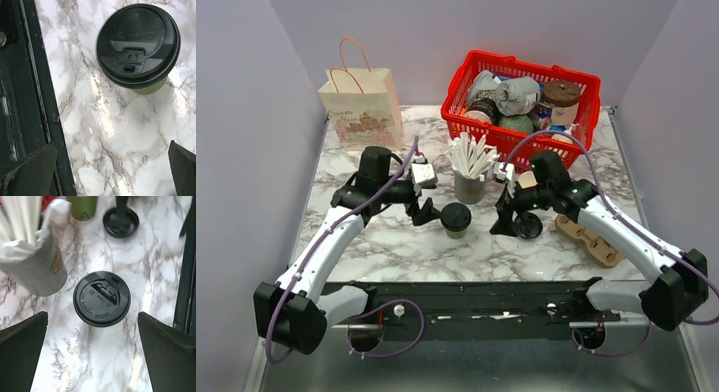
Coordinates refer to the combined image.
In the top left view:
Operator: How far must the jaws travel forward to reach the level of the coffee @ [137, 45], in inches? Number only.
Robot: 4.2
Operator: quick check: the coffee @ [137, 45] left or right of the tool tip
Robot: right
